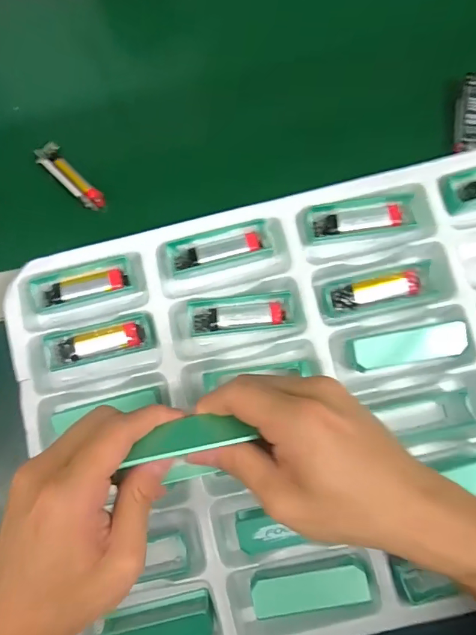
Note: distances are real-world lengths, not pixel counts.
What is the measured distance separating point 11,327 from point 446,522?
12.35 inches

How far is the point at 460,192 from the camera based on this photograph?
366 mm

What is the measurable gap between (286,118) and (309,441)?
0.45 m

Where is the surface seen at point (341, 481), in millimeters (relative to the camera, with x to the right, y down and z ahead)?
(47, 76, 204)

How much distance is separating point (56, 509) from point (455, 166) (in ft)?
1.17

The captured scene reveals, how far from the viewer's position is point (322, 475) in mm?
205

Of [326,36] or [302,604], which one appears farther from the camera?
[326,36]

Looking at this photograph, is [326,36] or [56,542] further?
[326,36]

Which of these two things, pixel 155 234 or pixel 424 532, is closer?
pixel 424 532

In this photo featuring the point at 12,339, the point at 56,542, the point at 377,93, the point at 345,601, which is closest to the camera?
the point at 56,542

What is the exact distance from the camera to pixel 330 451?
206 millimetres

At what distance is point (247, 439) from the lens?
234mm

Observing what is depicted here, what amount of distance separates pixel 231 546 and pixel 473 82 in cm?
41.3

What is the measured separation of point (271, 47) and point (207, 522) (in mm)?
501

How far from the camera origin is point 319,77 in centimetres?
52.7

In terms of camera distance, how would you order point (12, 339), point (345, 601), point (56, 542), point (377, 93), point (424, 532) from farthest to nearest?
1. point (377, 93)
2. point (12, 339)
3. point (345, 601)
4. point (424, 532)
5. point (56, 542)

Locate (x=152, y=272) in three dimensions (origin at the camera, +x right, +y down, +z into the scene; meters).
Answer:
(-0.067, -0.034, 0.352)

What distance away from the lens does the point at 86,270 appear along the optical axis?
0.35 meters

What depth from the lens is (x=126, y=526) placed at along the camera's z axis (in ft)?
0.69

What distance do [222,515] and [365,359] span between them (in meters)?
0.16

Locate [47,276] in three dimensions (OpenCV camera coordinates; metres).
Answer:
(-0.151, -0.032, 0.351)

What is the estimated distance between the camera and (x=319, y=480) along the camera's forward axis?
20.5 centimetres

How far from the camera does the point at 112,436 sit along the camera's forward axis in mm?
212
